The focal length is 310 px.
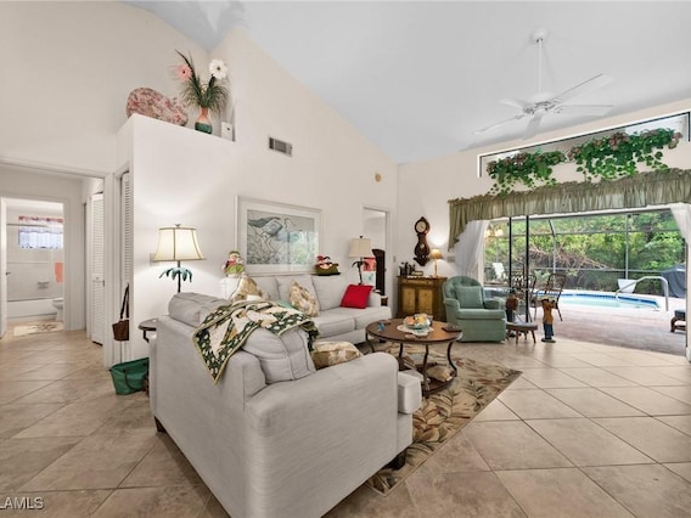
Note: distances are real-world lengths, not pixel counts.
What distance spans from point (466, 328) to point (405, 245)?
2272 millimetres

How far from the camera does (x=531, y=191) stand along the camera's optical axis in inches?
185

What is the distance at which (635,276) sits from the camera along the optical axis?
21.5ft

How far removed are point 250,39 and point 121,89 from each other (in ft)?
5.48

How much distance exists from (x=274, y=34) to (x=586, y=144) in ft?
14.3

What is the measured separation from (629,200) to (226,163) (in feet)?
16.7

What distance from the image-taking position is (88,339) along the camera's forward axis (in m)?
4.42

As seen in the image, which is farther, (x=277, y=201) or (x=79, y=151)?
(x=277, y=201)

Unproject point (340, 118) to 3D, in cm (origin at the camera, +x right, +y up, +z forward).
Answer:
(-9, 235, 516)

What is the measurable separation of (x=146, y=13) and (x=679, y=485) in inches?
241

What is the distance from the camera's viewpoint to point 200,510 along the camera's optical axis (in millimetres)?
1463

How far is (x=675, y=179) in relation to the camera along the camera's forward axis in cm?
362

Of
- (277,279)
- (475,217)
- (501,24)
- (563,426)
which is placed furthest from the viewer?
(475,217)

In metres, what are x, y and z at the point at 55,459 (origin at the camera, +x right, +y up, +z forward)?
(-1.72, -1.18, 1.84)

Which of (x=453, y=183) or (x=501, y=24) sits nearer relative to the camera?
(x=501, y=24)

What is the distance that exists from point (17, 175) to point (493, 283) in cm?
756

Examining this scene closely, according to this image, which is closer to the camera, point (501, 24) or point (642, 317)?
point (501, 24)

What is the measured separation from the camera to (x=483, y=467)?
1770 millimetres

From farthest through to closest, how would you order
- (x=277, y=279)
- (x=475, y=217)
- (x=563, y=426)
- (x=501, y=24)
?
(x=475, y=217) → (x=277, y=279) → (x=501, y=24) → (x=563, y=426)

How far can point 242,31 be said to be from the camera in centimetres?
387

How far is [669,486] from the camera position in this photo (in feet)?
5.31

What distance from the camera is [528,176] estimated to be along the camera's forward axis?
4753mm

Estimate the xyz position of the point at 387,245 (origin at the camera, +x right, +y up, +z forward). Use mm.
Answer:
(845, 280, 6146)
